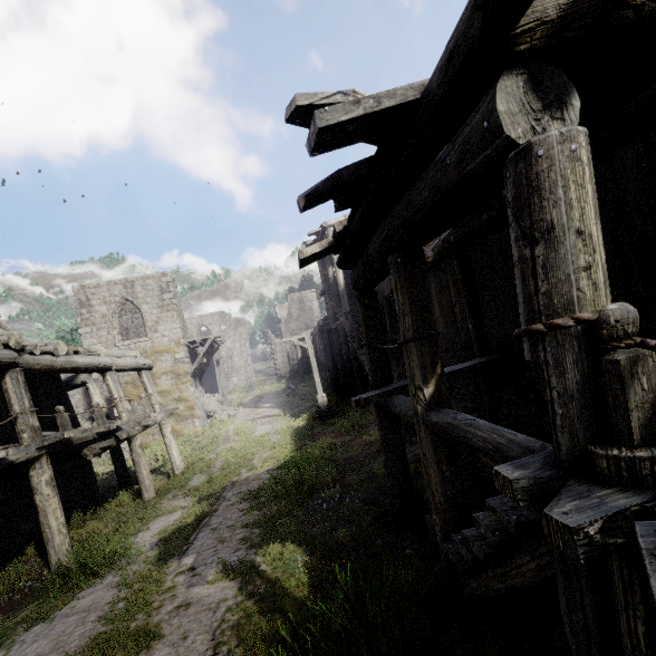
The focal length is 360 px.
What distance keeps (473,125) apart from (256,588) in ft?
19.2

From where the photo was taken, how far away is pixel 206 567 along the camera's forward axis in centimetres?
600

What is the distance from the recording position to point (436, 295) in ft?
27.6

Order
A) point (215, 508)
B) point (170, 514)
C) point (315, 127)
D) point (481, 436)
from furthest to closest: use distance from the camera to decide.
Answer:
point (170, 514), point (215, 508), point (481, 436), point (315, 127)

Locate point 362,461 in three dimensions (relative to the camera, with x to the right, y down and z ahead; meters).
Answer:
(1.00, 3.92, 10.45)

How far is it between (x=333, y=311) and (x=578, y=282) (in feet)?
74.3

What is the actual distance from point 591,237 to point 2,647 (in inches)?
337

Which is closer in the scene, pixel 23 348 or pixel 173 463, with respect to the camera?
pixel 23 348

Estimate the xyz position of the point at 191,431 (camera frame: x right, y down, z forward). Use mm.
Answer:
(-9094, 6894, 23883)

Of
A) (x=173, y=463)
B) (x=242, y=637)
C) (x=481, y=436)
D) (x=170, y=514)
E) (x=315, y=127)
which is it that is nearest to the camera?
(x=315, y=127)

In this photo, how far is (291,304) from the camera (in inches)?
2003

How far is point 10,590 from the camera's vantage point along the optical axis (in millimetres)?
7544

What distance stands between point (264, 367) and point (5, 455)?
2396 inches

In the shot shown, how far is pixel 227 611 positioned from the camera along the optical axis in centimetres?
459

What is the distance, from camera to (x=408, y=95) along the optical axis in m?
2.60

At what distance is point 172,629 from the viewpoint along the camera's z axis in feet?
14.9

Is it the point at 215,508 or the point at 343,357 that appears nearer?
the point at 215,508

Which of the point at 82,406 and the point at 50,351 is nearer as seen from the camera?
the point at 50,351

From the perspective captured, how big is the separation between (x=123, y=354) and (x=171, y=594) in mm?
11557

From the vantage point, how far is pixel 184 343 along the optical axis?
987 inches

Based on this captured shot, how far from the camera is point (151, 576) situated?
20.4 ft

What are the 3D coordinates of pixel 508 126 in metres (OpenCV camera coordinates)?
(1.04, -1.15, 2.04)

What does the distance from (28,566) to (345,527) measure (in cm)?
832
